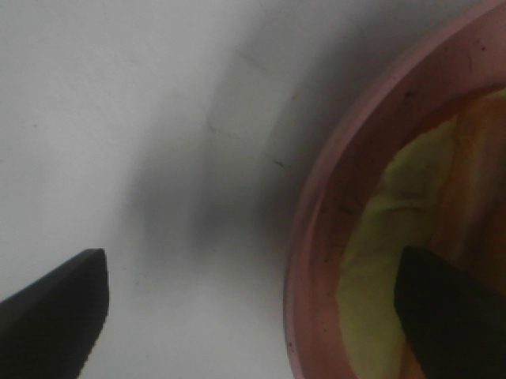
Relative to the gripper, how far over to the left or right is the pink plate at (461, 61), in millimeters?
right: 65 mm

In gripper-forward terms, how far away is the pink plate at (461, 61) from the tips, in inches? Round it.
1 in

